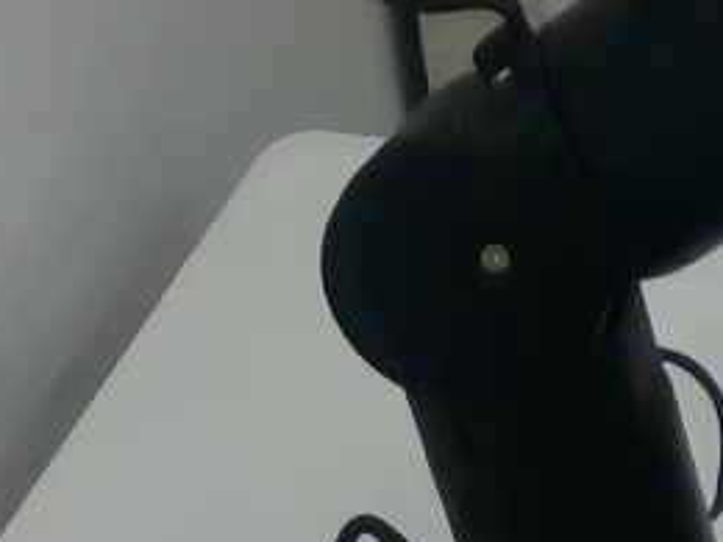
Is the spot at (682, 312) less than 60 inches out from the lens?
Yes.
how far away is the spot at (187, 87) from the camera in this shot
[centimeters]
99.1 centimeters.
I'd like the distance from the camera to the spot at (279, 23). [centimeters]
109.5 centimeters.
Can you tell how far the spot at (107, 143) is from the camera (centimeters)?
91.6 centimeters.
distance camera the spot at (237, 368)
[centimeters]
82.9 centimeters.
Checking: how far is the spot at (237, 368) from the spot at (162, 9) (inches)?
9.2 inches.
